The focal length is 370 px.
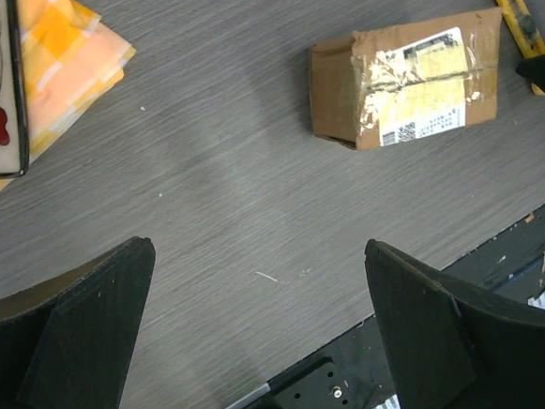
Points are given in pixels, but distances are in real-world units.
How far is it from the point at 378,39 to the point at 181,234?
218 millimetres

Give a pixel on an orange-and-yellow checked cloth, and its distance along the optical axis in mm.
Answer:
[54, 51], 251 mm

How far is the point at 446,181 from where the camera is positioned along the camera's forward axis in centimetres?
38.8

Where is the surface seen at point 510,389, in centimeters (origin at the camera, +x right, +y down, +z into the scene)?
(4.2, 3.2, 6.5)

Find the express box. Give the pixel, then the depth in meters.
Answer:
[403,86], 0.250 meters

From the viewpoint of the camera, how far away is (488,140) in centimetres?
39.3

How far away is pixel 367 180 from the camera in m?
0.363

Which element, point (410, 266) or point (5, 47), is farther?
point (5, 47)

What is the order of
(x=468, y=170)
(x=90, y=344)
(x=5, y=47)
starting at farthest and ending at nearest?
1. (x=468, y=170)
2. (x=5, y=47)
3. (x=90, y=344)

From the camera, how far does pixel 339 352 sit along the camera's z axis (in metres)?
0.388

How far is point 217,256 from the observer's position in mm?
336

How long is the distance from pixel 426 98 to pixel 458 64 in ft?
0.108

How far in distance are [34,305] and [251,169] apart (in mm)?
261

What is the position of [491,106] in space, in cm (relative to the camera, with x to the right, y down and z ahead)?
(16.7, -7.5, 28.1)

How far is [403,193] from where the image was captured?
1.236 ft

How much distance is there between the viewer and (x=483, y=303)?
0.080 meters

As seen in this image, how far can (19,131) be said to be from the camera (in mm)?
256

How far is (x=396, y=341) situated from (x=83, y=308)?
0.296 ft

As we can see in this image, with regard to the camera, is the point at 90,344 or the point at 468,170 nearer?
the point at 90,344
